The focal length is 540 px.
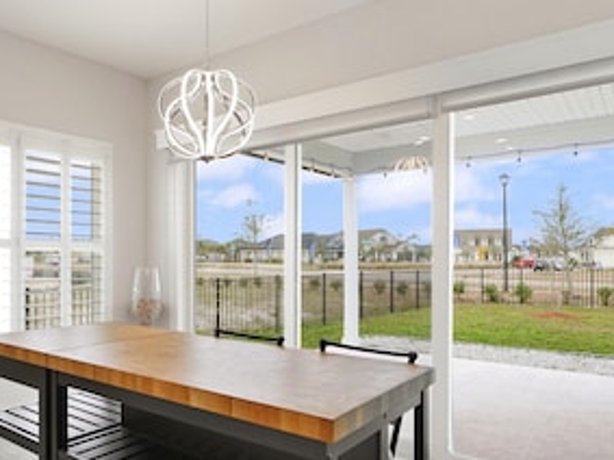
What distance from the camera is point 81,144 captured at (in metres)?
4.17

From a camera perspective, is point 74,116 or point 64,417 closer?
point 64,417

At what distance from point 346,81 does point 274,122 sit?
0.57 meters

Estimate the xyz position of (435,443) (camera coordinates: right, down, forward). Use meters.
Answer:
(0.72, 1.29, 3.41)

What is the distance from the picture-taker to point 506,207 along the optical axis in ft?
11.2

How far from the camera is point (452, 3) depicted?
3410 mm

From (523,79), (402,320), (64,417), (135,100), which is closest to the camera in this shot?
(64,417)

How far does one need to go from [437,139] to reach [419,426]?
6.45ft

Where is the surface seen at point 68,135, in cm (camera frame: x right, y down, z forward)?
(-194, -76, 406)

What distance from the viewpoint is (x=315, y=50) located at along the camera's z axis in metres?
3.88

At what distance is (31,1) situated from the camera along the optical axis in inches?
128

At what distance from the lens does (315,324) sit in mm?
4183

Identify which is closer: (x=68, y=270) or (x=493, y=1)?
(x=493, y=1)

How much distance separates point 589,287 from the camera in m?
3.25

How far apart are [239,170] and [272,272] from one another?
921mm

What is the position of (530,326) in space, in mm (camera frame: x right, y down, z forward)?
(1253, 577, 3469)

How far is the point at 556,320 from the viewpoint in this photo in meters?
3.40

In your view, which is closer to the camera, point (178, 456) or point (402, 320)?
point (178, 456)

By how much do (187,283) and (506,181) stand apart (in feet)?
8.47

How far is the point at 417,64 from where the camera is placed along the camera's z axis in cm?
349

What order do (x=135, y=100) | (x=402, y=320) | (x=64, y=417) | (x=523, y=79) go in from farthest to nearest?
(x=135, y=100)
(x=402, y=320)
(x=523, y=79)
(x=64, y=417)

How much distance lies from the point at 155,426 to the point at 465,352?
6.91ft

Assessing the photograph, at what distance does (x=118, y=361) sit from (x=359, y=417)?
3.03 ft
